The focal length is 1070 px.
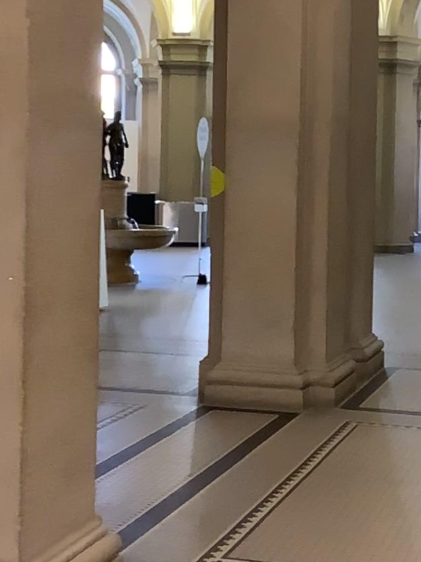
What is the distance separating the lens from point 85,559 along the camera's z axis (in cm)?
401

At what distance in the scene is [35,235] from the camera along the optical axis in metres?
3.65

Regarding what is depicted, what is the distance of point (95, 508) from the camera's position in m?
4.94

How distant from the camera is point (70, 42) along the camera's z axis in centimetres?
369

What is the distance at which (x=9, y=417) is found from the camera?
3.61 meters

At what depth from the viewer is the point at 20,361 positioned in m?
3.62

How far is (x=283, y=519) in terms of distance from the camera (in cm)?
490

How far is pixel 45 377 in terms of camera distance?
3764mm

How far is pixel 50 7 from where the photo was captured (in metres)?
3.60
